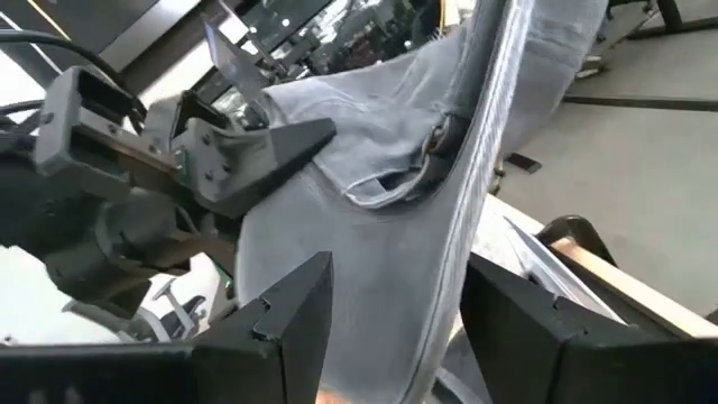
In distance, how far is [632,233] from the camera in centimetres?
146.5

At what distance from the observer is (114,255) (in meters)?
0.211

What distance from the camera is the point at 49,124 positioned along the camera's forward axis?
0.476ft

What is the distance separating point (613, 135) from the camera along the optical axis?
2.066m

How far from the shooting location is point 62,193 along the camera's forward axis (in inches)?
7.68

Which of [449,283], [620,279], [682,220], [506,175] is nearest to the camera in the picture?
[449,283]

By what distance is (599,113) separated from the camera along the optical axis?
2.327m

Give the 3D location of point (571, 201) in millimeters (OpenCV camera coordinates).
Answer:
(1064, -9, 1854)

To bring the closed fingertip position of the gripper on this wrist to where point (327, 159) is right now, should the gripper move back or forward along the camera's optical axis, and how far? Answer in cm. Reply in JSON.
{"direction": "forward", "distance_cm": 6.6}

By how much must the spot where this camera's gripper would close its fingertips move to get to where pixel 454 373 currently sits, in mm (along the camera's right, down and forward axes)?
(78, 148, 244)

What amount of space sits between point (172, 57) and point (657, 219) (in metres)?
3.491

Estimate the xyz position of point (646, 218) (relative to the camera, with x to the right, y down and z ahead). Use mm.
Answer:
(1167, 62, 1485)

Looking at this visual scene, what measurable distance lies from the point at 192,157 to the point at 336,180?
0.080 meters

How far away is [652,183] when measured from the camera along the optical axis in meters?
1.607

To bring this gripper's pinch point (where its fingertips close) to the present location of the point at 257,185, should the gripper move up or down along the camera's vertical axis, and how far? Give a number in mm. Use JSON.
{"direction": "up", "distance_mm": 27}

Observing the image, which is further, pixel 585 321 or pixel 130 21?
pixel 130 21

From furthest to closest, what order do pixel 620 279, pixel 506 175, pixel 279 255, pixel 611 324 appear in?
pixel 506 175 → pixel 620 279 → pixel 279 255 → pixel 611 324

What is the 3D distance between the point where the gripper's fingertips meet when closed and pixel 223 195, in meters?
0.117

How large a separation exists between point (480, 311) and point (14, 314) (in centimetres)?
351.2

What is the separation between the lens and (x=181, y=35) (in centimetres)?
302.0

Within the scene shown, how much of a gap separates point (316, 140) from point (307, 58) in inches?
49.63

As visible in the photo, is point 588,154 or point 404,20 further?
point 404,20

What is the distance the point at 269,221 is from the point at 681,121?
2330 mm

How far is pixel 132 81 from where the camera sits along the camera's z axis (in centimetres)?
301.8

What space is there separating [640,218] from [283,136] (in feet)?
5.849

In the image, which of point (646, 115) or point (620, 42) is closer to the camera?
point (646, 115)

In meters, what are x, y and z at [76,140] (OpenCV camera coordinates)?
(-0.117, -0.025, 0.146)
